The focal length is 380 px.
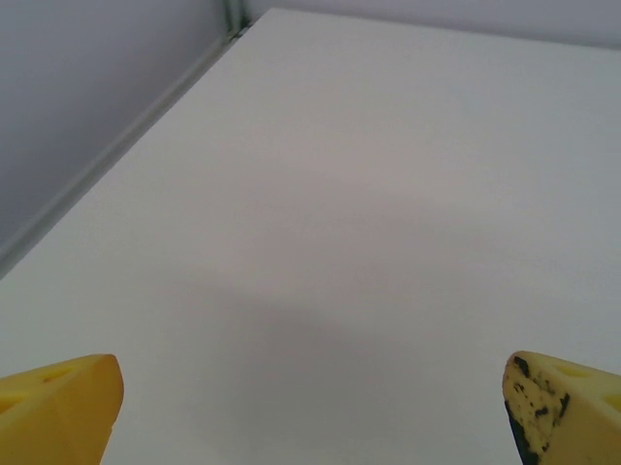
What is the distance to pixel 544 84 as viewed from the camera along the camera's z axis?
1.163ft

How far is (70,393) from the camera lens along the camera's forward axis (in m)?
0.078

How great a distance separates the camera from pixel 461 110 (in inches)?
13.21

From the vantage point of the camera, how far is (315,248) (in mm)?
252

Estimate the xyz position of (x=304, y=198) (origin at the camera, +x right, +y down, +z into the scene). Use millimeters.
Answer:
(-2, -25, 280)

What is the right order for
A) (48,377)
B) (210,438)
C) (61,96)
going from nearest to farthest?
(48,377)
(210,438)
(61,96)

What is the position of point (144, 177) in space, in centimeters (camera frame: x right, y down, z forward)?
(-12.9, -4.3, 30.0)

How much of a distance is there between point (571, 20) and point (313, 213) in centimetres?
33.8

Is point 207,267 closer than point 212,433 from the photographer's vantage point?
No

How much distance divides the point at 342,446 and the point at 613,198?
253 mm

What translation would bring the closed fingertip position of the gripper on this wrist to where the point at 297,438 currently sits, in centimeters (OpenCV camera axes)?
(-0.7, 6.5, 9.0)

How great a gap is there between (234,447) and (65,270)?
0.162 meters

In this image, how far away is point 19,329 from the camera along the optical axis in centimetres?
22.5

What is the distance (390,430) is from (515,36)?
1.365ft

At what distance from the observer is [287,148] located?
315mm

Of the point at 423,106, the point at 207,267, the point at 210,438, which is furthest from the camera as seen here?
the point at 423,106

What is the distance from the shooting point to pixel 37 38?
269 mm

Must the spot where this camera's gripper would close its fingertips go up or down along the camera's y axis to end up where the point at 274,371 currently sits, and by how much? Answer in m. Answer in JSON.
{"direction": "down", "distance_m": 0.040}

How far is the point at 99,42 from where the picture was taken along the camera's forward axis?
0.316 metres

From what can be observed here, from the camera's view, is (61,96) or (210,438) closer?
(210,438)

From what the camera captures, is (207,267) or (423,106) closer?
(207,267)

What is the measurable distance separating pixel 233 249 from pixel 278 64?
9.30 inches

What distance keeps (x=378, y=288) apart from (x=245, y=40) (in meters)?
0.343

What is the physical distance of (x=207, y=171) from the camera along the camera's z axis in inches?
11.87

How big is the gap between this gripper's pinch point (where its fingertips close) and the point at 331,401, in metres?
0.113

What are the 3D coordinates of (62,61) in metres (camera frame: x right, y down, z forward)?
(-0.189, -0.132, 0.291)

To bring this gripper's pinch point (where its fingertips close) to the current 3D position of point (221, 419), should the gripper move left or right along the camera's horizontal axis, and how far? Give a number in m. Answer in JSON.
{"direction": "left", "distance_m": 0.045}
